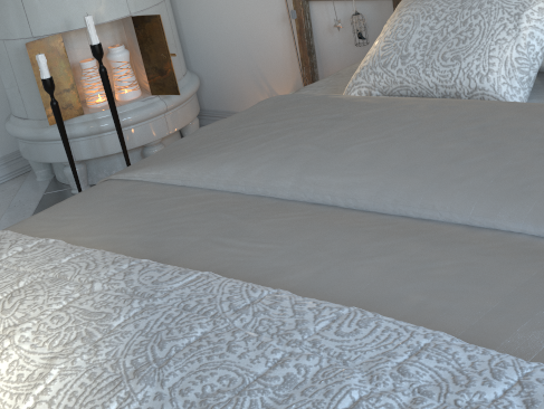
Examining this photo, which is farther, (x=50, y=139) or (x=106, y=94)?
(x=50, y=139)

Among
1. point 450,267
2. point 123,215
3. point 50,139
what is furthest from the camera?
point 50,139

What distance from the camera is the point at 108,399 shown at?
129cm

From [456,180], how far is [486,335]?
450 millimetres

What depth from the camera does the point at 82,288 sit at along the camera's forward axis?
5.19 feet

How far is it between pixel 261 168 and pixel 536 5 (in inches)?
30.7

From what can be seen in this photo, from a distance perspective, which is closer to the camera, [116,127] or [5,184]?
[116,127]

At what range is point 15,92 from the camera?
3.86m

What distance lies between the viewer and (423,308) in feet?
4.58

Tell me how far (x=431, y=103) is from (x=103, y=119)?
1942 mm

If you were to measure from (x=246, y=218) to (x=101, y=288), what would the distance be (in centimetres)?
37

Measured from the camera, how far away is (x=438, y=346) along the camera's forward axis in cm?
121

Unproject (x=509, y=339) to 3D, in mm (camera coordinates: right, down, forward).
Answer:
(311, 177, 1285)

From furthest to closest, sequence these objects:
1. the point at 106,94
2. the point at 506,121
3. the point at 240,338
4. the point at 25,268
the point at 106,94, the point at 506,121, the point at 25,268, the point at 240,338

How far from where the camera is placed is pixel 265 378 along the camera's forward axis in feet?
4.03

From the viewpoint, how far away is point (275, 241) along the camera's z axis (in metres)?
1.71

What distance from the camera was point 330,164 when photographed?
190cm

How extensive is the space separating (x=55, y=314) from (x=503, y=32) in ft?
4.02

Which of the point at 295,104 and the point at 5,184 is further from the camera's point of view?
the point at 5,184

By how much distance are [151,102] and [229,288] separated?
2450 mm

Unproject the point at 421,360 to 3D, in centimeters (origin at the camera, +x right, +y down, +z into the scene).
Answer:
(18, 19, 119)

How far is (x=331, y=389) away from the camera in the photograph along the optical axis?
118 cm

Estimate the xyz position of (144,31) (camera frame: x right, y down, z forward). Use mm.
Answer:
(-471, -644, 3734)
